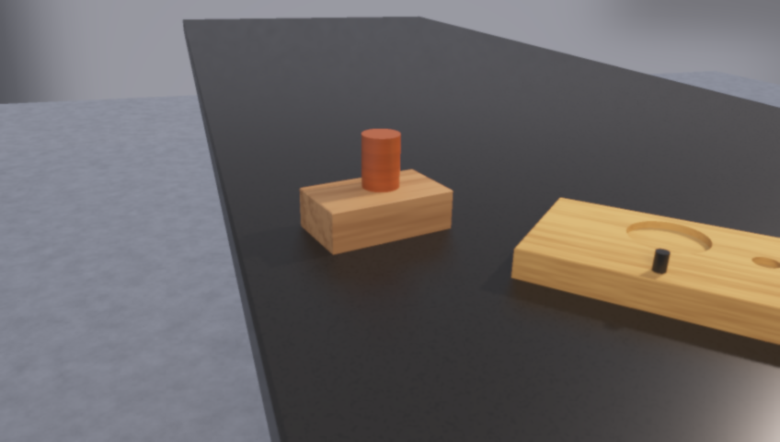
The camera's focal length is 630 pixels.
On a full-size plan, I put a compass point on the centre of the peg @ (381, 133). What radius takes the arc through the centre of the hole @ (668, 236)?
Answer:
144mm
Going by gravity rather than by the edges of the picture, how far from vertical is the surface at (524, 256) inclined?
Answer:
1 deg
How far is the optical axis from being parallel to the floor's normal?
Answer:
67 deg
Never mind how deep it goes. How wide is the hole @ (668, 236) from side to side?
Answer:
38mm
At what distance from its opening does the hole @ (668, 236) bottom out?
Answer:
4mm
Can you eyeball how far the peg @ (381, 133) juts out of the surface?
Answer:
29mm
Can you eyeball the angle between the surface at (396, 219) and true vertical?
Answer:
0 deg
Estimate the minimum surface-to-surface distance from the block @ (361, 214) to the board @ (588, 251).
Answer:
47mm
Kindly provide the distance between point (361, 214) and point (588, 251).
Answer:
107mm
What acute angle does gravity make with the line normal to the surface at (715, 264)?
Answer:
0 deg
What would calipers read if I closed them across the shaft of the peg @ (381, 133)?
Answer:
20mm
